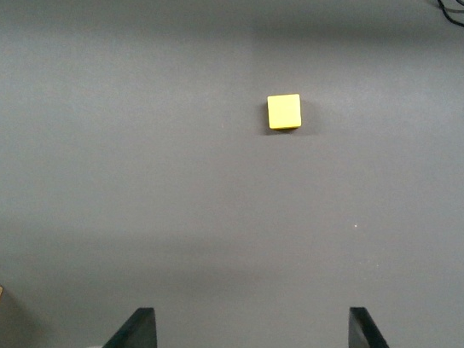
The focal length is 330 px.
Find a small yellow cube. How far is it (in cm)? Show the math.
Pixel: (285, 107)
Endpoints: (283, 94), (285, 128)
Apparent size = √((285 - 283)² + (128 - 94)²) = 34 px
Real size ≈ 5.2 cm
Distance = focal length × real size / apparent size = 330 × 5.2 / 34 = 50.5 cm
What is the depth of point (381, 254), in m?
0.603
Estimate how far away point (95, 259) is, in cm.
62.9
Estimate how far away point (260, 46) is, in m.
0.550
